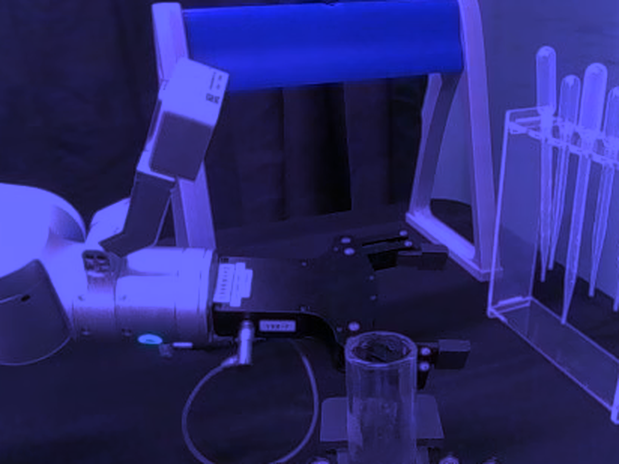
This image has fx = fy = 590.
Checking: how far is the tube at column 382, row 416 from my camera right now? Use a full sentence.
From the lens, the tube at column 382, row 416 is about 14.4 cm away.
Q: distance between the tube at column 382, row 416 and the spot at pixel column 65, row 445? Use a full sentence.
The estimated distance from the spot at pixel column 65, row 445 to the tube at column 382, row 416 is 35.8 cm.
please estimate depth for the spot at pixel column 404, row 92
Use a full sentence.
The distance from the camera to the spot at pixel column 404, row 92 is 90.9 cm.
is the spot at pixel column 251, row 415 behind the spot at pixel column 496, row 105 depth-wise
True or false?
false
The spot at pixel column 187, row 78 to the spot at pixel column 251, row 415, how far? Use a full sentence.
A straight line from the spot at pixel column 187, row 78 to the spot at pixel column 251, row 415 would be 27.5 cm long.
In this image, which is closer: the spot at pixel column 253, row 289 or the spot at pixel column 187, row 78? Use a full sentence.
Of the spot at pixel column 253, row 289 and the spot at pixel column 187, row 78, the camera is closer to the spot at pixel column 187, row 78.
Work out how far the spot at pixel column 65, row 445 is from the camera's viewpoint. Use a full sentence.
The spot at pixel column 65, row 445 lies at roughly 42.9 cm from the camera.
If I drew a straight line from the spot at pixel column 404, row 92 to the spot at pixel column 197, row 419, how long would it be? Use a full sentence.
The distance separating the spot at pixel column 404, row 92 and the spot at pixel column 197, row 419 is roughly 62.6 cm.
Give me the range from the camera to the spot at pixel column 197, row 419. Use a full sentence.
The depth of the spot at pixel column 197, row 419 is 44.9 cm.
